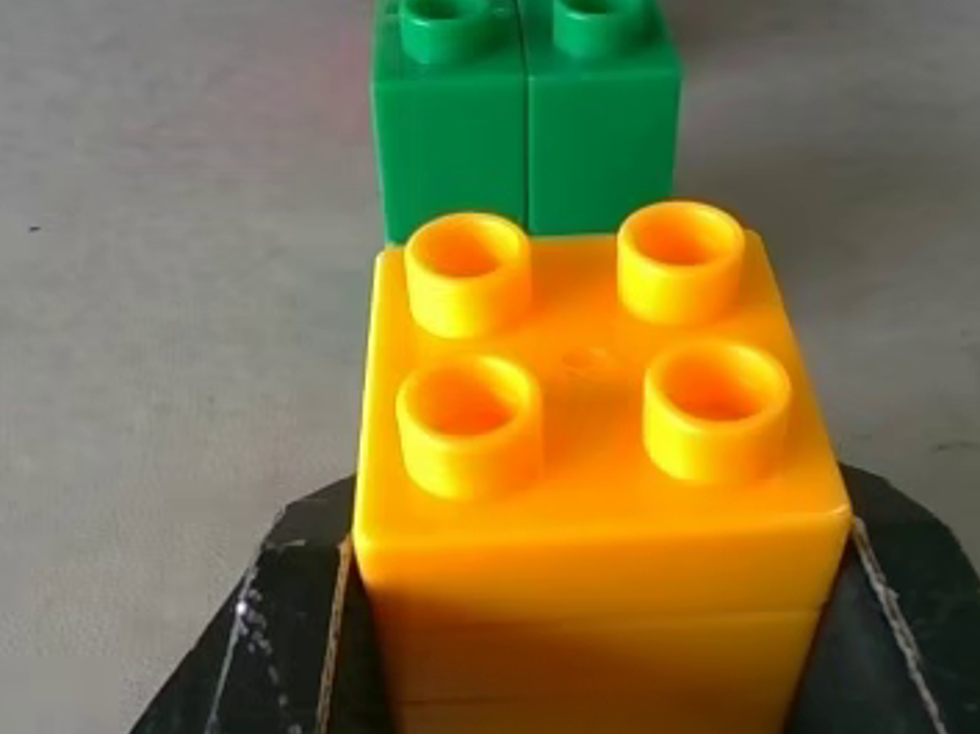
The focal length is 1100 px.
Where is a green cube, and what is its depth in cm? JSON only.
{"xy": [604, 73], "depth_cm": 11.5}
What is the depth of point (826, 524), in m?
0.07
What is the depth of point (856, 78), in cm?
17.8
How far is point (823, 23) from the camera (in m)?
0.19
